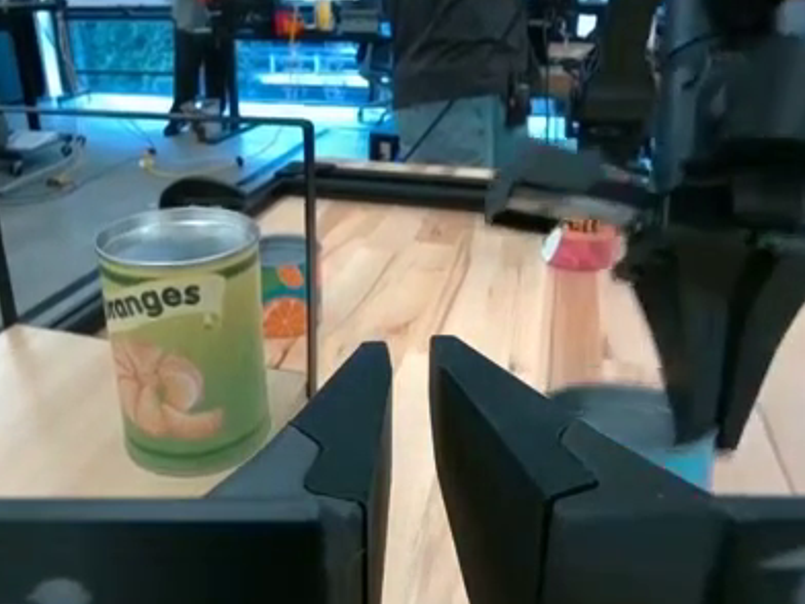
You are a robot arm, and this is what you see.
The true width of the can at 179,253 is 6.0 cm.
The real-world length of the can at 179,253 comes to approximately 11.2 cm.
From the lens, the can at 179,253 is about 26.9 cm away.
